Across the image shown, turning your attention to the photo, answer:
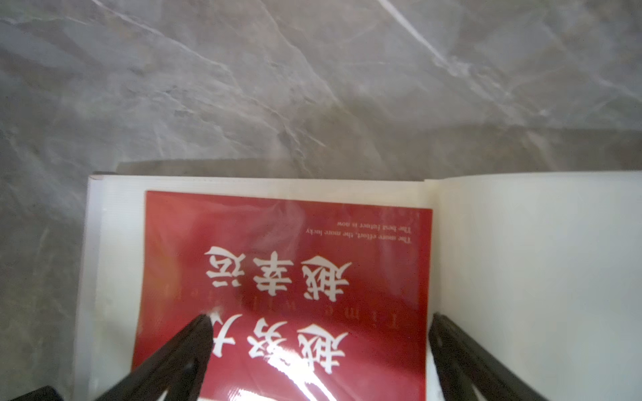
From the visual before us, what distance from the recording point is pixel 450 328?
8.4 cm

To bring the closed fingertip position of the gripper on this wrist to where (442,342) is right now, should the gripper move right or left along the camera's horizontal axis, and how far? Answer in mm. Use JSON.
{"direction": "right", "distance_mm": 46}

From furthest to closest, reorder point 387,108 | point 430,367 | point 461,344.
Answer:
point 387,108 > point 430,367 > point 461,344

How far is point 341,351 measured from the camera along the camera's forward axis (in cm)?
10.3

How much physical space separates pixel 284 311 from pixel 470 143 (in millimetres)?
122

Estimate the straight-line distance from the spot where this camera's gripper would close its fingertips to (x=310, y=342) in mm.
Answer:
16

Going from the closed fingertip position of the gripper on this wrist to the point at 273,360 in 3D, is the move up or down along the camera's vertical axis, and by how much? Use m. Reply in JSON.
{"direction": "down", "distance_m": 0.021}

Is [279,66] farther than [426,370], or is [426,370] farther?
[279,66]

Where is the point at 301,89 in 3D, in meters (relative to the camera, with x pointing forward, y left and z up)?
(0.125, 0.010, 0.057)

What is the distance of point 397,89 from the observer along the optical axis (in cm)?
12.0

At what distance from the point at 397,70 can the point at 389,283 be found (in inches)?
4.02

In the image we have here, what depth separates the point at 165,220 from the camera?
0.120m

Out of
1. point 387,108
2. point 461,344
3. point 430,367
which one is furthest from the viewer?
point 387,108

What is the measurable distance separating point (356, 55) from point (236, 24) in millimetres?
72

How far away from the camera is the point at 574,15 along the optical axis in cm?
11.4

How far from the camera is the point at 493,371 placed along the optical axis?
0.212 feet

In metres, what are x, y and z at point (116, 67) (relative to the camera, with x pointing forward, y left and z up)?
(0.136, 0.123, 0.075)

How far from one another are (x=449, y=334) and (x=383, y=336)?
29 millimetres

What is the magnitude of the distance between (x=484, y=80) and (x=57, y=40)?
0.832ft

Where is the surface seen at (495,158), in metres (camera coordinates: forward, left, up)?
(0.114, -0.089, 0.020)

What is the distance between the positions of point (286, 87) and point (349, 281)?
10.1 centimetres

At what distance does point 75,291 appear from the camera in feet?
0.422

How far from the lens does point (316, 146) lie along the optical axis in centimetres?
12.2

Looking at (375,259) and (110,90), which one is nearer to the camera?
(375,259)

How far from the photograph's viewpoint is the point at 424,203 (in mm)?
104

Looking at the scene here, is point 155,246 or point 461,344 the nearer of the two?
point 461,344

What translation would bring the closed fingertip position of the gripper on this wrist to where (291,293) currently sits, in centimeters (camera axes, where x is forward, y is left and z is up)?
(1.3, 1.4, 0.8)
